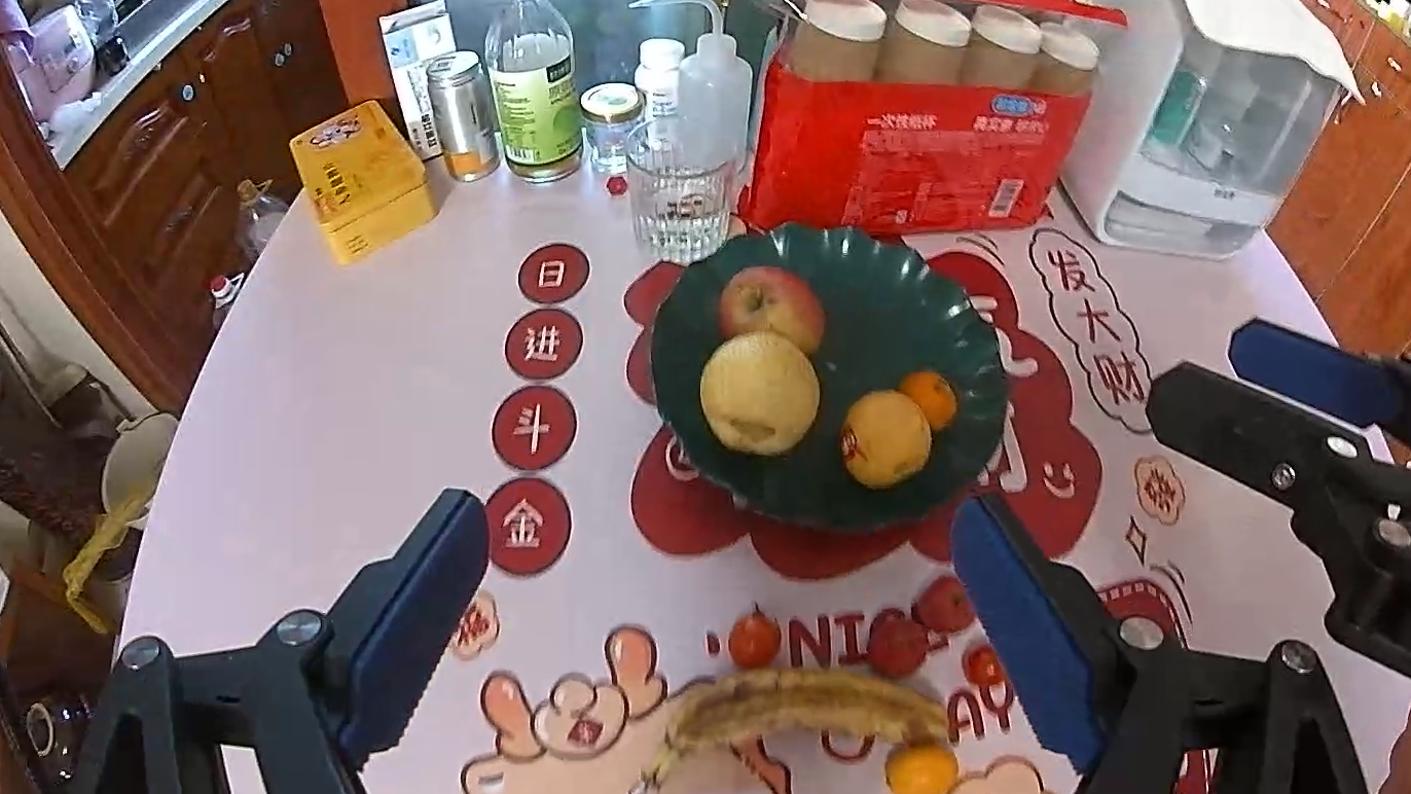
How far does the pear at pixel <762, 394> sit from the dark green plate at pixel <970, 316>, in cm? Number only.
19.3
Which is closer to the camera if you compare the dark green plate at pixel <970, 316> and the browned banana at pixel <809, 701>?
browned banana
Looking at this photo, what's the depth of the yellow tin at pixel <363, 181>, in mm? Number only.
466
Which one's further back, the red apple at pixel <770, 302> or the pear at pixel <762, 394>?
red apple
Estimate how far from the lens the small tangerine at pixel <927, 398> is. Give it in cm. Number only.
37.0
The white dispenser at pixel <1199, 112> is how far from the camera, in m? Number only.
0.429
